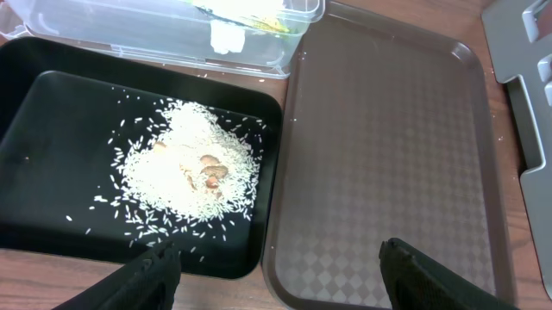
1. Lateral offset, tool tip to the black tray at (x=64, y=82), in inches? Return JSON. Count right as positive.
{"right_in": -9.0}
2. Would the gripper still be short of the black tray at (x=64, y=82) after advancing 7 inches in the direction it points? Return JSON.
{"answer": true}
